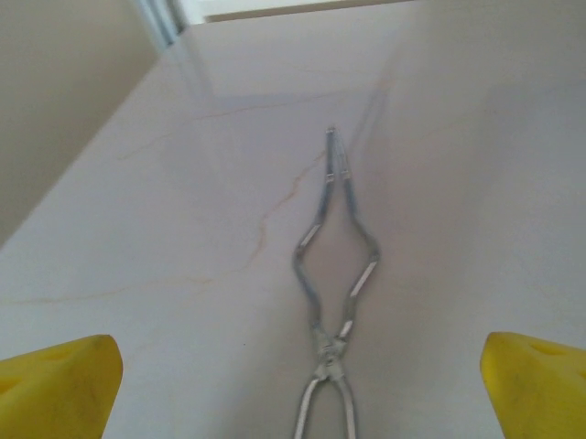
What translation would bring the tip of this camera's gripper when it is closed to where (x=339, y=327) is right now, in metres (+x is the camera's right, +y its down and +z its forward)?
(0.019, 0.015, 0.070)

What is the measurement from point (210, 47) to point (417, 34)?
8.42 inches

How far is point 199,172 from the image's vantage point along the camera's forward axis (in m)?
0.255

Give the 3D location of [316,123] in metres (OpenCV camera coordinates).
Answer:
(0.017, -0.070, 0.263)

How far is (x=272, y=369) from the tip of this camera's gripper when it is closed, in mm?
72

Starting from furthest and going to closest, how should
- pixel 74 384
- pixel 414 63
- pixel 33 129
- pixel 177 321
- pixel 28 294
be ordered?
pixel 33 129
pixel 414 63
pixel 28 294
pixel 177 321
pixel 74 384

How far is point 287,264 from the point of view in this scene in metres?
0.190

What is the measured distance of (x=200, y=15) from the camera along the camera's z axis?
455 mm

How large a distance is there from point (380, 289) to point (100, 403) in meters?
0.123

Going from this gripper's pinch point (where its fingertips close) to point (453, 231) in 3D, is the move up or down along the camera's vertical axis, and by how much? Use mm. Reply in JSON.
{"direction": "up", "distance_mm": 28}

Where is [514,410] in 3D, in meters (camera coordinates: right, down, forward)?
(0.050, 0.043, 0.081)

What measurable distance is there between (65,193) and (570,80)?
369 mm

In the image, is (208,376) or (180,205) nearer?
(208,376)

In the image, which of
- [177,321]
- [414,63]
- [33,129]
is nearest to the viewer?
[177,321]

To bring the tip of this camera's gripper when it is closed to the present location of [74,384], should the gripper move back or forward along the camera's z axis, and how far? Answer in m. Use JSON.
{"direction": "back", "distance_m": 0.017}

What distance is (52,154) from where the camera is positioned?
0.326 meters

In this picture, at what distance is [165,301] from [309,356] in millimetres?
85

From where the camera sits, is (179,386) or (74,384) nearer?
(74,384)

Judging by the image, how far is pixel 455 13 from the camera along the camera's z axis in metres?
0.328

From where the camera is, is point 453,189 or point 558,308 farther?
point 453,189

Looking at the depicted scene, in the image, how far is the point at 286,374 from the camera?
0.155 meters

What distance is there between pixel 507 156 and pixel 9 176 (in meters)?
0.369

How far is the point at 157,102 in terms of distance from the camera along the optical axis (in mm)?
332

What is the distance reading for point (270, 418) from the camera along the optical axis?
0.145m

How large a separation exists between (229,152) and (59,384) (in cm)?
20.8

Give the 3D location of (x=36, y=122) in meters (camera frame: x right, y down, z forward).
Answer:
(-0.227, -0.086, 0.314)

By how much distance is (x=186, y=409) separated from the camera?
6.10 inches
